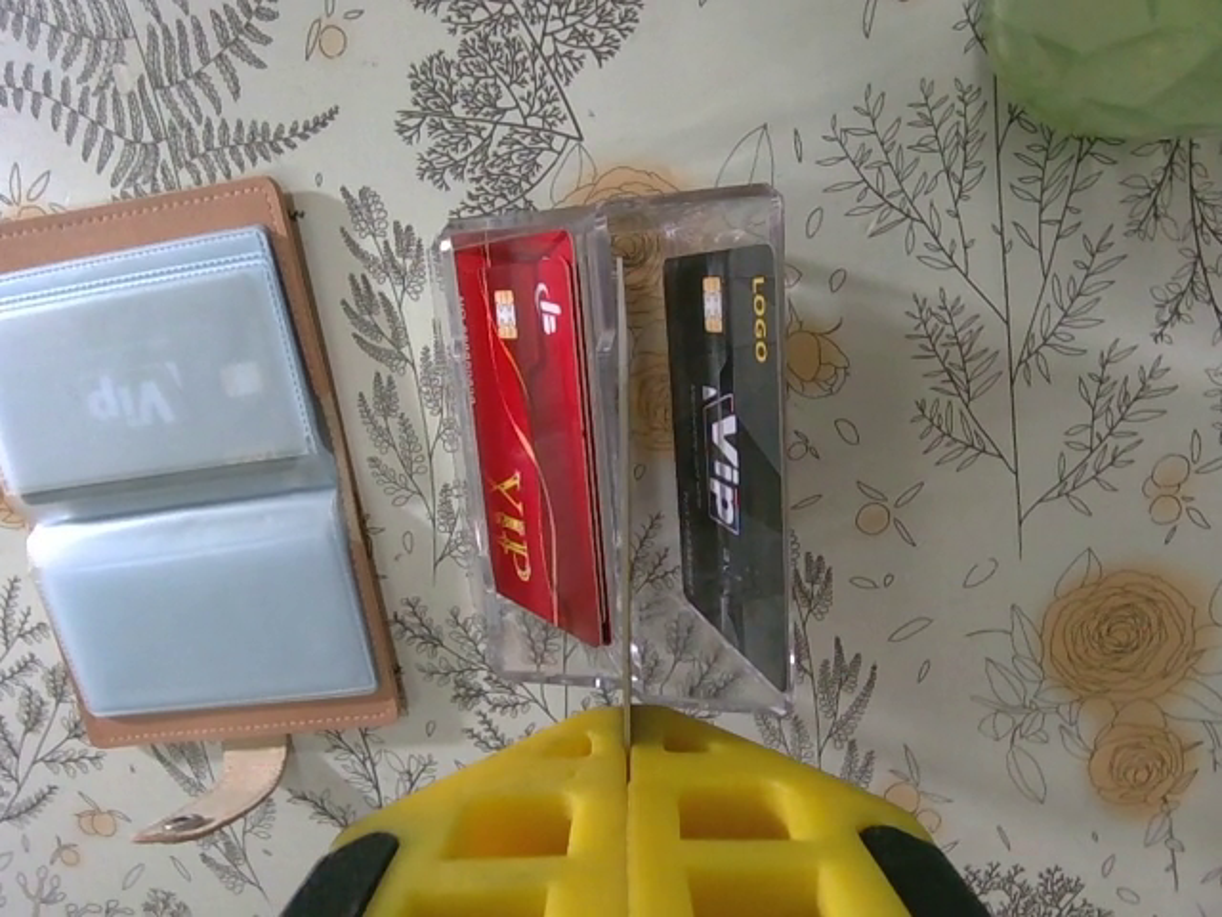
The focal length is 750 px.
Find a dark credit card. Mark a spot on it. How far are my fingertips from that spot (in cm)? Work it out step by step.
Where the fingertips would meet: pixel (626, 742), depth ≈ 9.3 cm
Dark credit card: pixel (722, 316), depth ≈ 14.7 cm
Ahead = object depth − fingertip depth = 14.7 − 9.3 = 5.4 cm
Right of the fingertips ≈ 2.0 cm
Down from the fingertips ≈ -6.4 cm
Straight-line distance = √(ahead² + right² + down²) = √(5.4² + 2.0² + (-6.4)²) = 8.6 cm
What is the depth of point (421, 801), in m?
0.068
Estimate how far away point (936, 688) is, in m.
0.214
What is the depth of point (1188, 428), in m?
0.192
